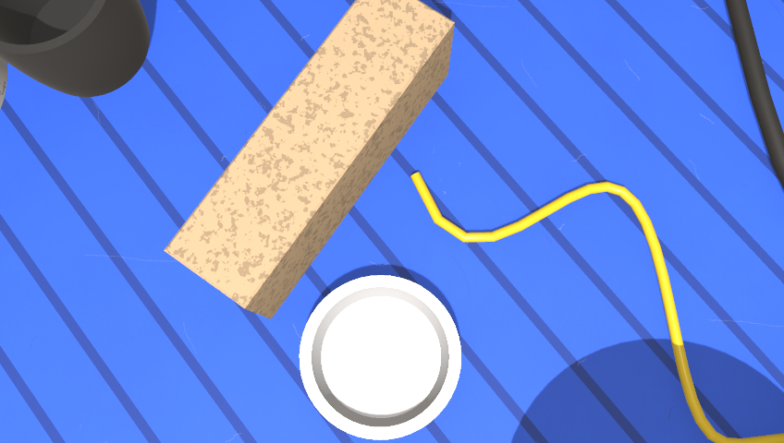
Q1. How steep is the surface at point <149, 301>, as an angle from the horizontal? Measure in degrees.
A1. 0°.

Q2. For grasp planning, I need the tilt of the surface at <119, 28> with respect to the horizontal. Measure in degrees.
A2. 89°.

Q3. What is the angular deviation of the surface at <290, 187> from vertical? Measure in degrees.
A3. 90°.

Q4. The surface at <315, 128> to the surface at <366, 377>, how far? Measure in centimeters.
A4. 8.4 cm.

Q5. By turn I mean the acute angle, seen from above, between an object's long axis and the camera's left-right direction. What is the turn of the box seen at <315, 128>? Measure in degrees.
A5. 55°.

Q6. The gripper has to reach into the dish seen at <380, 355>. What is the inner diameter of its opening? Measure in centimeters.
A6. 4.5 cm.

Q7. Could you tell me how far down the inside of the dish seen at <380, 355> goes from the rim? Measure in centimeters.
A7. 0.7 cm.

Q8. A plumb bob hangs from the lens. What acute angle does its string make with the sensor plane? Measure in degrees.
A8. 78°.

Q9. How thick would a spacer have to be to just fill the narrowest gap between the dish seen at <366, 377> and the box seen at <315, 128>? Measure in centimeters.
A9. 1.2 cm.

